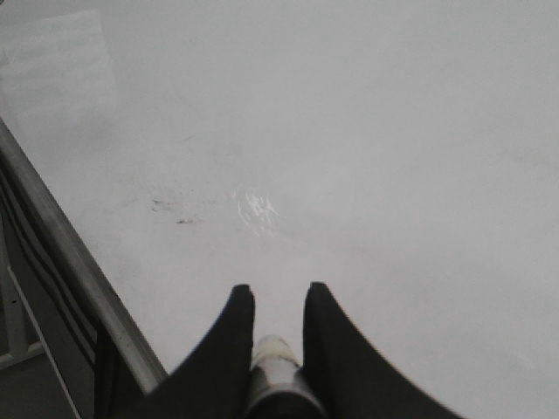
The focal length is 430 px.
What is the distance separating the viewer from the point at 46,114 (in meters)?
0.46

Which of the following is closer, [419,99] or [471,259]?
[471,259]

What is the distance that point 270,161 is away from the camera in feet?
1.04

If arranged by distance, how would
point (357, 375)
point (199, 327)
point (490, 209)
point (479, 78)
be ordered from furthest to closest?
point (199, 327), point (479, 78), point (490, 209), point (357, 375)

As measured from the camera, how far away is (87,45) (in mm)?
469

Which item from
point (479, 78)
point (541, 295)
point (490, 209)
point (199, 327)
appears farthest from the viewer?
point (199, 327)

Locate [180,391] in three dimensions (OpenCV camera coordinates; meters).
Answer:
(-0.016, 0.030, 0.068)

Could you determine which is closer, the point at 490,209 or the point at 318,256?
the point at 490,209

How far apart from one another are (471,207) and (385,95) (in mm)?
95

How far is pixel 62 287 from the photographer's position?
53.6 centimetres

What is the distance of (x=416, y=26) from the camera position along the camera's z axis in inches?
11.63

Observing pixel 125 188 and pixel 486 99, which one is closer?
pixel 486 99

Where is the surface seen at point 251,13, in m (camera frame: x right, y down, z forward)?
(-0.027, -0.161, 0.371)

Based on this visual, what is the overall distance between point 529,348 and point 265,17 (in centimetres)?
30.4

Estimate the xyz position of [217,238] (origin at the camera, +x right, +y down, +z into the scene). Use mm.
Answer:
(-49, 28, 317)

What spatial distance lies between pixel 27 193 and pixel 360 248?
0.33 meters

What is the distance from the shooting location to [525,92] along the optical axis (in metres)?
0.25

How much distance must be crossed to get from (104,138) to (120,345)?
0.651ft

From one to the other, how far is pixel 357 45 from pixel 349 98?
0.137 feet

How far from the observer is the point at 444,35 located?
0.932ft

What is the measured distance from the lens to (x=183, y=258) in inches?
12.76

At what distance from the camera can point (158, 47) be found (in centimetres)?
41.4

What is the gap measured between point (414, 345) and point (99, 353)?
1.265ft
